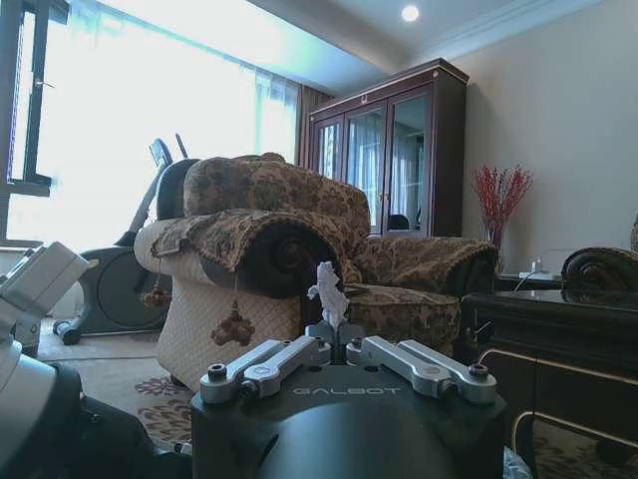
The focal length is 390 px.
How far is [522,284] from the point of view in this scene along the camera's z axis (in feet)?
6.233

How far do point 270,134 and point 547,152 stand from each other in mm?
2454

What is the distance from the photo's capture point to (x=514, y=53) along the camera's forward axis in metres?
2.870

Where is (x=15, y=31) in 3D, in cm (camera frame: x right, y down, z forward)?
(-195.3, -137.3, 252.5)

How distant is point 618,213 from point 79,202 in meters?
3.590

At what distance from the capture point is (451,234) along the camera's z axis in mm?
2954

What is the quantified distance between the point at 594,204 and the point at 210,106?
3.078 metres

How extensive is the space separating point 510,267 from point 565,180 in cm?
68.1

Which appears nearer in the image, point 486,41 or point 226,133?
point 486,41

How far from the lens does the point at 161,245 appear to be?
1282mm

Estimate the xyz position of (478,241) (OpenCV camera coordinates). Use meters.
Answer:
(0.652, 0.000, 1.560)

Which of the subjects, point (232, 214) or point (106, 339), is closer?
point (232, 214)

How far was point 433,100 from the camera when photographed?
2892 mm

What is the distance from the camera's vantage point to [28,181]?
2.613 m

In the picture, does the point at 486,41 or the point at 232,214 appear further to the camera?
the point at 486,41

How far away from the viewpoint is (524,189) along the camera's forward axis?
8.881 ft

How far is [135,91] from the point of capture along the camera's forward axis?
3.088 meters

